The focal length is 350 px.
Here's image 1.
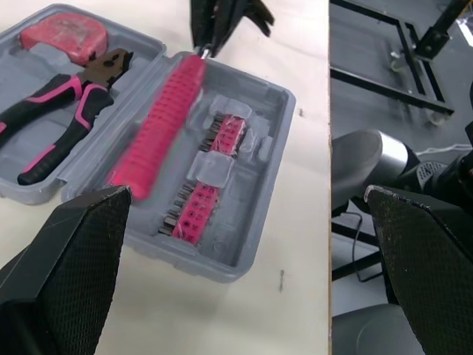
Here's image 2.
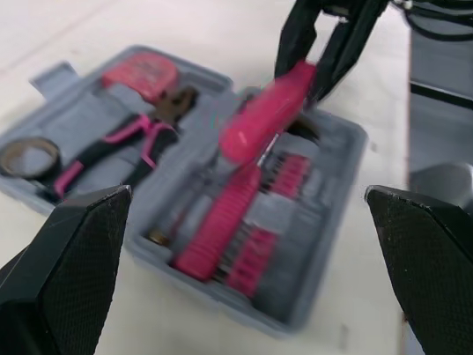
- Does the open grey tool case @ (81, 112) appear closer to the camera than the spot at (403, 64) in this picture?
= yes
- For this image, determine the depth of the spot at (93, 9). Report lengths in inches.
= 17.0
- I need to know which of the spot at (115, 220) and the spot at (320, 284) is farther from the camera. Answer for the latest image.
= spot at (320, 284)
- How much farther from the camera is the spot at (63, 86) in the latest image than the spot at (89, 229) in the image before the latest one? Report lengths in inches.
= 8.6
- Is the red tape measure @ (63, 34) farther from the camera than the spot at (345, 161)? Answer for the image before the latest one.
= no
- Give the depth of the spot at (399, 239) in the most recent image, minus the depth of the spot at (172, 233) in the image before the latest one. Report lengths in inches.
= -4.5
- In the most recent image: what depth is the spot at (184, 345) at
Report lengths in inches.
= 7.5
